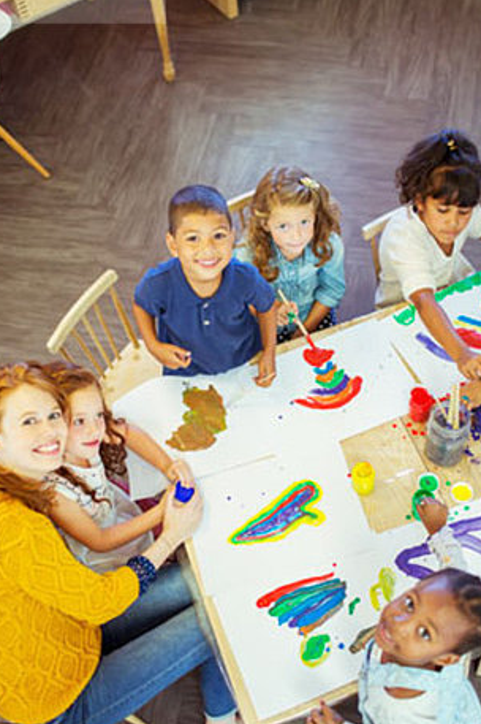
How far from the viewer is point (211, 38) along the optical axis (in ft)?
12.7

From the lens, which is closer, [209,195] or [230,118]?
[209,195]

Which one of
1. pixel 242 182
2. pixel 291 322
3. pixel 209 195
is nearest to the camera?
pixel 209 195

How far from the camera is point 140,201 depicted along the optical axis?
3.40 metres

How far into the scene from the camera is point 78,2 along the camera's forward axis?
409cm

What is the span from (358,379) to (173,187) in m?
1.67

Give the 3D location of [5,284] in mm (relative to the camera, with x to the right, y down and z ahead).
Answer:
(-897, -296, 3240)

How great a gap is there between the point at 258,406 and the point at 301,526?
0.33 meters

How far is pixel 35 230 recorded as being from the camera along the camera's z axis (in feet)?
11.1

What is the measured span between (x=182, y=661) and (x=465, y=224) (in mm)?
1306

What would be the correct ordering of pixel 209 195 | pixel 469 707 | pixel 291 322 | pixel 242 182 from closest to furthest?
pixel 469 707 < pixel 209 195 < pixel 291 322 < pixel 242 182

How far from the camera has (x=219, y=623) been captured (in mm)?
1699

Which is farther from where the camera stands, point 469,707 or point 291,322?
point 291,322

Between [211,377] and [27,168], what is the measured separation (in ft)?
6.16

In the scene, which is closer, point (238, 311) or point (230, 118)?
point (238, 311)

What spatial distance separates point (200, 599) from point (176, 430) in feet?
1.34

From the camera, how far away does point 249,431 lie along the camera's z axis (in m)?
1.98

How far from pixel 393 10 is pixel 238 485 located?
282 cm

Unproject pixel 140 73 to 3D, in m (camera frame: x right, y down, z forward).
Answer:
(-0.45, -1.28, 3.79)

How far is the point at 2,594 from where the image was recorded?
5.79 feet

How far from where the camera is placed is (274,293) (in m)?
2.20

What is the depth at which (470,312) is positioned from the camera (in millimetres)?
2118

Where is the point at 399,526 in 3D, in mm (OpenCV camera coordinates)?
(340, 352, 1798)
